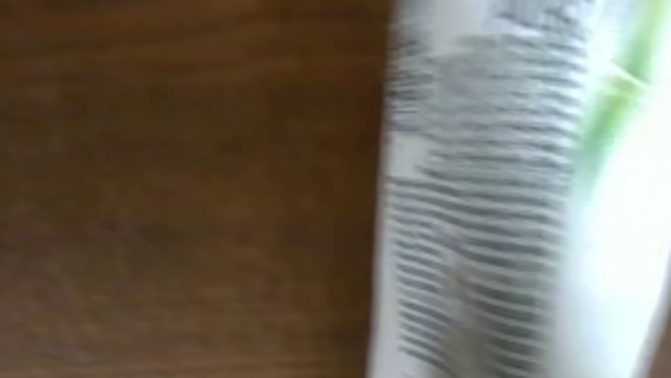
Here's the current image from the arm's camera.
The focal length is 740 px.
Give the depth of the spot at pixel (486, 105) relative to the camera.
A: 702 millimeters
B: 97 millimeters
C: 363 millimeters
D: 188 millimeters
B
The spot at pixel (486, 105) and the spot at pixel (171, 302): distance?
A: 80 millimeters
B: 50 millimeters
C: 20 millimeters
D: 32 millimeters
A
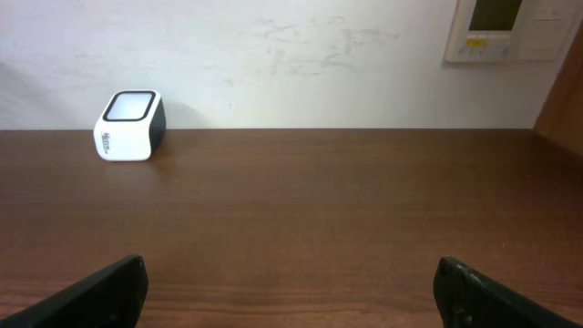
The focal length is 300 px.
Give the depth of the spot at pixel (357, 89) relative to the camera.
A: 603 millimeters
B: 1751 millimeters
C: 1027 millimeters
A
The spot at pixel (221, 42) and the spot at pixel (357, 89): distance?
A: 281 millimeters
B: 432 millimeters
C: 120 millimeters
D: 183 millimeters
A
